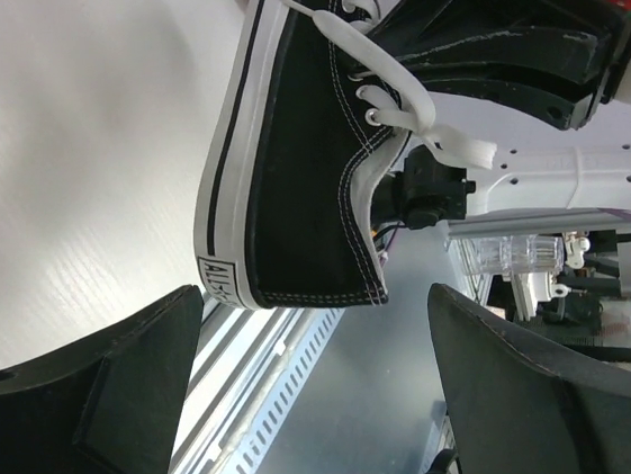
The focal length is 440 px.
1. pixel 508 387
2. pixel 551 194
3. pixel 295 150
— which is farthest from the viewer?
pixel 551 194

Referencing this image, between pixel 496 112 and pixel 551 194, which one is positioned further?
pixel 496 112

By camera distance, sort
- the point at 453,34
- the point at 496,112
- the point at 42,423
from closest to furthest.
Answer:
1. the point at 42,423
2. the point at 453,34
3. the point at 496,112

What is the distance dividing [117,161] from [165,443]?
0.777 ft

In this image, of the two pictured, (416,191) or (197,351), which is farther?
(416,191)

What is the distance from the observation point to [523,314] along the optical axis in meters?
1.430

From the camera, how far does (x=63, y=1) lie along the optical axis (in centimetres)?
27.6

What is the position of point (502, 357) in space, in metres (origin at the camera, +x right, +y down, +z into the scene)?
(0.038, 0.024, 0.089)

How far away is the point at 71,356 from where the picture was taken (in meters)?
0.085

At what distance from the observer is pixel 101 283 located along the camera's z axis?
0.285m

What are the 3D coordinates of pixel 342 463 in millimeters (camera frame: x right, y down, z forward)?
(31, 265, 510)

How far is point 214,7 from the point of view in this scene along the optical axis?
38.9 cm

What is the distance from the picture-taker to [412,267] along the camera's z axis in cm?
72.7

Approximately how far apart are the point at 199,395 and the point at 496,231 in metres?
0.704

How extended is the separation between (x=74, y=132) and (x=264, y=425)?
0.956 feet

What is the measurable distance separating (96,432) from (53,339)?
216 millimetres

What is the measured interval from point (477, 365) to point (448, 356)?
0.024 meters

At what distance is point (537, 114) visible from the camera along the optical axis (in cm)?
22.7

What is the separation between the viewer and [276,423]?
415mm

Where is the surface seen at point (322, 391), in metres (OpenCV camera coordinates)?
(0.007, 0.170, 0.485)

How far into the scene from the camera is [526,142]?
0.735 meters

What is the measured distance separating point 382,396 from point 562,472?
22.59 inches

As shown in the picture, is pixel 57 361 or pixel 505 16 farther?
pixel 505 16
